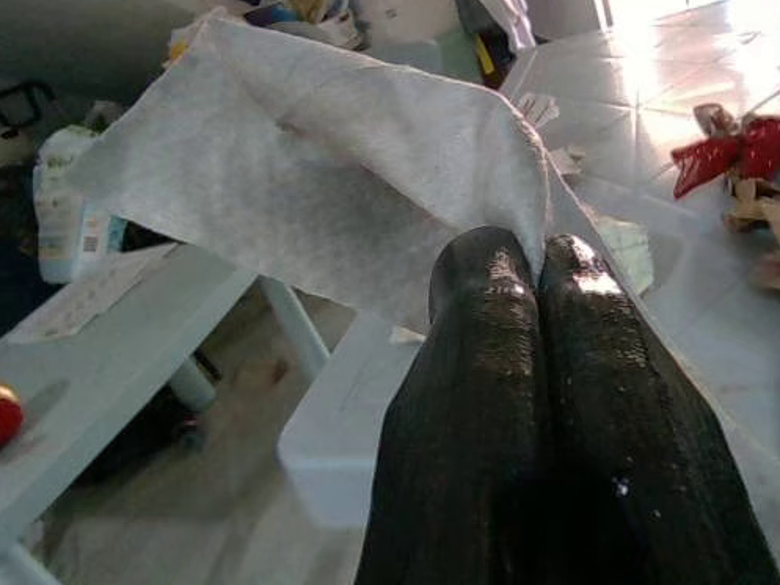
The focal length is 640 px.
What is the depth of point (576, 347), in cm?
6.7
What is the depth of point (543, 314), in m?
0.077
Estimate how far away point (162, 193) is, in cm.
11.6
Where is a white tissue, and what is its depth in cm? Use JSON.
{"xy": [308, 170], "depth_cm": 11.8}
